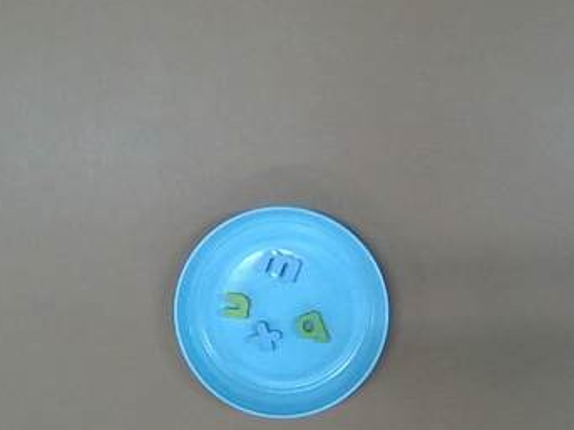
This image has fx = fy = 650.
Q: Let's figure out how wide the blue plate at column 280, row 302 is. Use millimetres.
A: 198 millimetres.
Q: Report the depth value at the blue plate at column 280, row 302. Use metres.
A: 0.621 metres.
